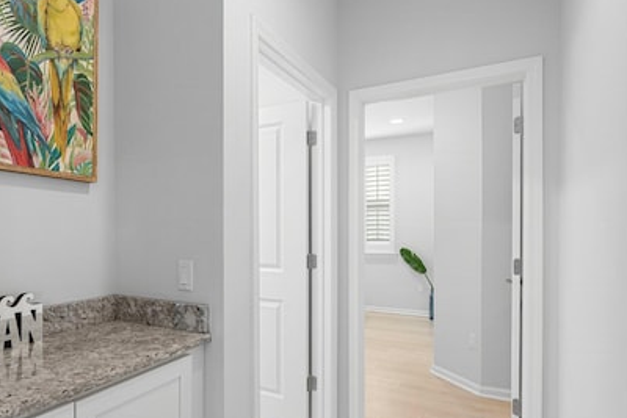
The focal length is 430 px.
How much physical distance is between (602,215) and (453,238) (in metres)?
2.54

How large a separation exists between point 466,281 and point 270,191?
1990 millimetres

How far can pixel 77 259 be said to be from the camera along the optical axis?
1.58m

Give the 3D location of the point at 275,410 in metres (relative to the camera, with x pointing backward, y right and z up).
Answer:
(-2.71, -0.26, -1.30)

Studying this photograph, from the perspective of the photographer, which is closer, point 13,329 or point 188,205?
point 13,329

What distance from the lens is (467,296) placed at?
380cm

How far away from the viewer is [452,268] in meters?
3.96

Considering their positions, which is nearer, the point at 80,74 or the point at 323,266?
the point at 80,74

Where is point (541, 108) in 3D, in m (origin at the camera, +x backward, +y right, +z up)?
(-2.37, 1.11, 0.49)

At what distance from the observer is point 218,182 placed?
1.56 meters

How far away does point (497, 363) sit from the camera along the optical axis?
3.56 m

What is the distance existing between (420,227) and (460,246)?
2.93 meters

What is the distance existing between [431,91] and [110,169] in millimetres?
1828

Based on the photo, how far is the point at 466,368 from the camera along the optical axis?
146 inches

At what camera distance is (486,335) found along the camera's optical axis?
3630 millimetres

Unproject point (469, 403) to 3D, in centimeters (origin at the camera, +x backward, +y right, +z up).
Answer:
(-339, 113, -146)

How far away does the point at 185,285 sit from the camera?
1.59 metres

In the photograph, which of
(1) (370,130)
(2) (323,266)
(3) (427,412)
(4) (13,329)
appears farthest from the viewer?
(1) (370,130)

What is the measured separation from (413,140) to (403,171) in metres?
0.49

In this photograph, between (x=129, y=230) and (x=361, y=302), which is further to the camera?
(x=361, y=302)

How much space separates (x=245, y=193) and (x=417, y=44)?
1532 millimetres

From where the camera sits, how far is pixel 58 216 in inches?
59.7

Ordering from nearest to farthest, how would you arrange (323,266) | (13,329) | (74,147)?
(13,329) → (74,147) → (323,266)
